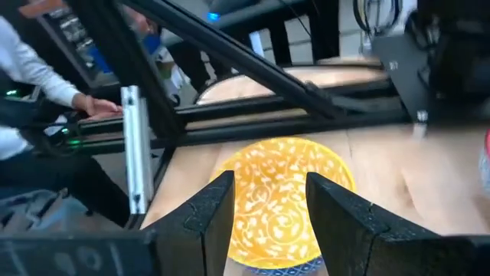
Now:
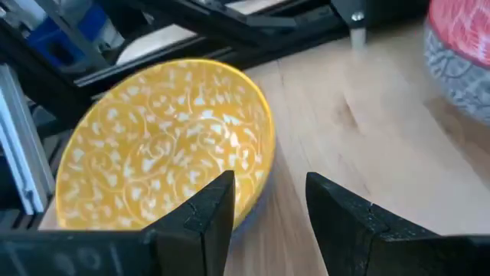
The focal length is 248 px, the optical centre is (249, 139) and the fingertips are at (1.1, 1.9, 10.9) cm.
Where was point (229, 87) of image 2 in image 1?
[320, 161]
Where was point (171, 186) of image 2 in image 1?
[265, 225]
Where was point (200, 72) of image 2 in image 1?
[302, 148]
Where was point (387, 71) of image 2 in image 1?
[442, 165]
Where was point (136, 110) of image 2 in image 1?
[250, 165]
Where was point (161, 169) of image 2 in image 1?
[257, 211]
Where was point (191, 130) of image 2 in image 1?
[284, 187]
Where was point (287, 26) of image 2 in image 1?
[362, 109]
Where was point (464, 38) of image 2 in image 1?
out of view
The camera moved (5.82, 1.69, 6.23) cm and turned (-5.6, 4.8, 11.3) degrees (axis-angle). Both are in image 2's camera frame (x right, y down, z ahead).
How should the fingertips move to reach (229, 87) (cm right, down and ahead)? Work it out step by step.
In image 1: (320, 161)
Lens distortion: small
Without the rotation = (320, 161) rotated by (5.6, -4.8, -11.3) degrees = (299, 125)
Shift in x = 299 − 229 = 70 px
Pixels from centre = 299 − 249 = 50 px
Depth = (focal length × move right − pixels from centre × move ahead) / shift = (248 × 5.82 − 50 × 6.23) / 70 = (1443.36 − 311.5) / 70 = 1131.86 / 70 = 16.2 cm
Right of the camera = (x − centre x) × depth / focal length = (229 − 249) × 16.2 / 248 = -1.3 cm
Down from the camera = (y − centre y) × depth / focal length = (87 − 139) × 16.2 / 248 = -3.4 cm
From the fingertips = (right, down, depth) − fingertips = (-1.3, -3.4, 16.2) − (1.1, 1.9, 10.9) = (-2.4, -5.3, 5.3) cm
If I closed now, would that point be between the fingertips? no
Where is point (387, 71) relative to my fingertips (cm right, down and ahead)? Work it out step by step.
In image 1: (442, 165)
Lens distortion: small
Without the rotation = (442, 165) rotated by (5.6, -4.8, -11.3) degrees = (410, 106)
Shift in y = 106 − 71 = 35 px
Pixels from centre = 106 − 139 = -33 px
Depth = (focal length × move down − pixels from centre × move ahead) / shift = (248 × 1.69 − (-33) × 6.23) / 35 = (419.12 − (-205.59)) / 35 = 624.71 / 35 = 17.8 cm
Right of the camera ≈ 10.0 cm
Down from the camera ≈ -5.0 cm
From the fingertips = (right, down, depth) − fingertips = (10.0, -5.0, 17.8) − (1.1, 1.9, 10.9) = (8.9, -6.9, 6.9) cm
If I closed now, would that point be between the fingertips? no
